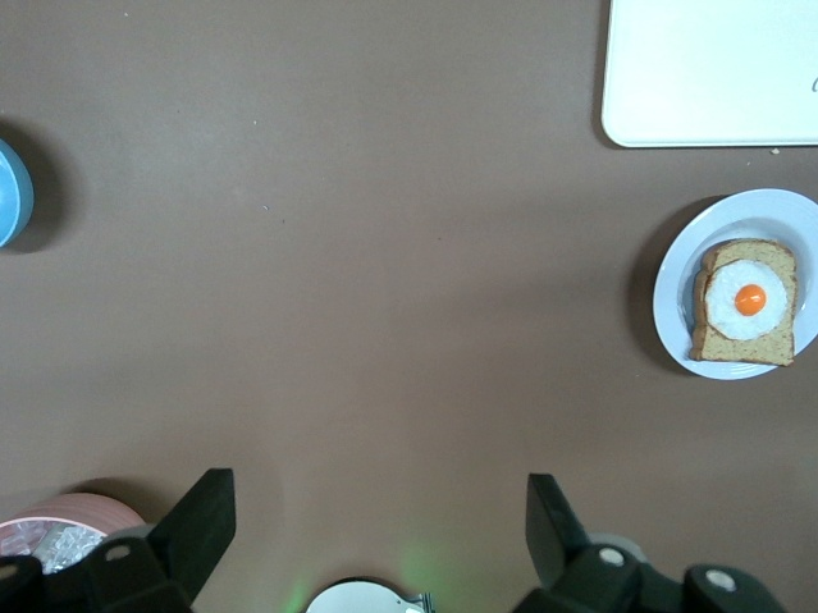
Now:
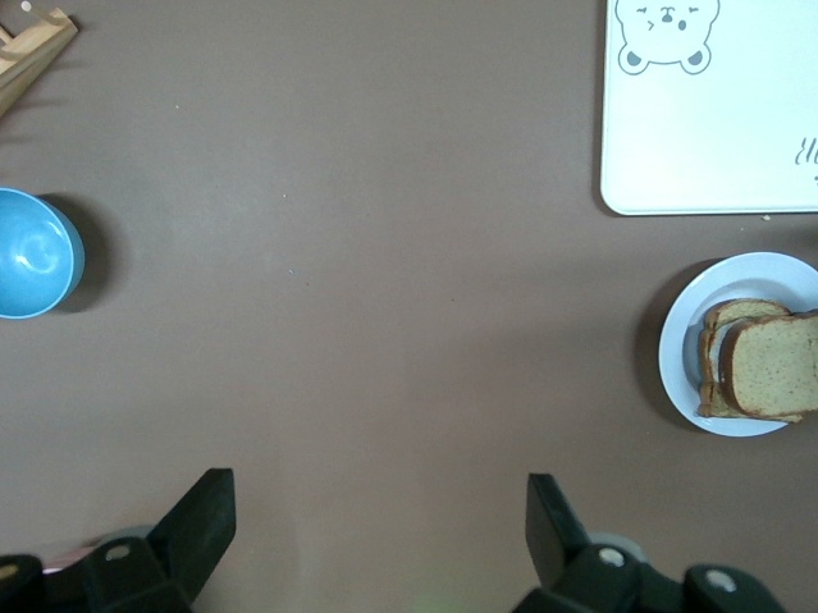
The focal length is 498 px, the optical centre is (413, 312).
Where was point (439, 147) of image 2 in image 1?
[427, 68]
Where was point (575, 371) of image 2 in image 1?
[566, 314]
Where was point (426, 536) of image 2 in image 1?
[412, 479]
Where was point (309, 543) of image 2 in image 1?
[293, 487]
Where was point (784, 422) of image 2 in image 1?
[773, 366]
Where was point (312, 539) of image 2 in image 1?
[297, 483]
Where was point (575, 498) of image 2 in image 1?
[561, 440]
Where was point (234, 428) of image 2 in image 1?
[212, 374]
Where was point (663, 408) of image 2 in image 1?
[655, 352]
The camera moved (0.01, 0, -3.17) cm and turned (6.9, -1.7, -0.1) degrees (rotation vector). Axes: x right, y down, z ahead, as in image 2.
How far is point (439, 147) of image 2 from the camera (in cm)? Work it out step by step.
Same point in image 1: (427, 68)
Lens distortion: small
Corrected for the turn = (427, 68) rotated by (-6.9, 1.7, 0.1) degrees = (441, 138)
Parallax in y = 138 - 147 = -9 px, too small to triangulate
Estimated depth: about 55.8 cm
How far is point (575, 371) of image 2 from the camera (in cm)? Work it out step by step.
Same point in image 1: (566, 314)
Lens distortion: small
Corrected for the turn = (566, 314) rotated by (-6.9, 1.7, 0.1) degrees = (584, 375)
Parallax in x = 584 - 575 = 9 px, too small to triangulate
Estimated depth: about 60.5 cm
